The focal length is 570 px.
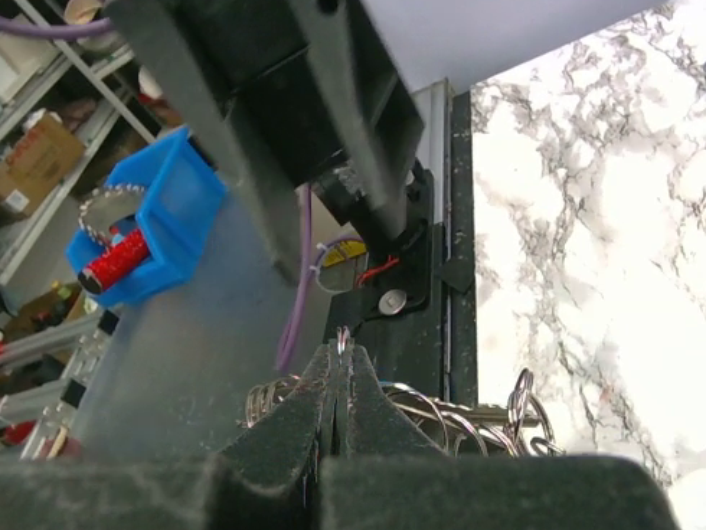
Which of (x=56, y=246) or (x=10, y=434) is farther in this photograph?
(x=56, y=246)

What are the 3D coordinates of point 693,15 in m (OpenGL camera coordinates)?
(0.355, 0.261, -0.582)

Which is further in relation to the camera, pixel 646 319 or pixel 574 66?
pixel 574 66

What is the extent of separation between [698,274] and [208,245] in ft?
2.056

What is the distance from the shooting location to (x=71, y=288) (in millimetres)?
2199

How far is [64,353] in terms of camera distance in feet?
2.829

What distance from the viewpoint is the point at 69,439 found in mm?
657

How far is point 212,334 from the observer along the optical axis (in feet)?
2.185

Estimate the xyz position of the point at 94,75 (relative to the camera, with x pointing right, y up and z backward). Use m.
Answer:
(-1.138, 0.833, -2.525)

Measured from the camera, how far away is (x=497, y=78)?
706 millimetres

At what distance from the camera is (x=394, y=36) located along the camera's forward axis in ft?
2.392

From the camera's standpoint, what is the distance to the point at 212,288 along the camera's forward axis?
0.736 metres

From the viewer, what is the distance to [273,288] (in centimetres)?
66.2

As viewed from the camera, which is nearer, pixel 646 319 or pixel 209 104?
pixel 209 104

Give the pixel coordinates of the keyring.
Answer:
(479, 422)

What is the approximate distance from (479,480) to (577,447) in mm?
372

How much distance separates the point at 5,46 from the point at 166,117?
2.213ft

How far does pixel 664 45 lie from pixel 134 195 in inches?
28.41
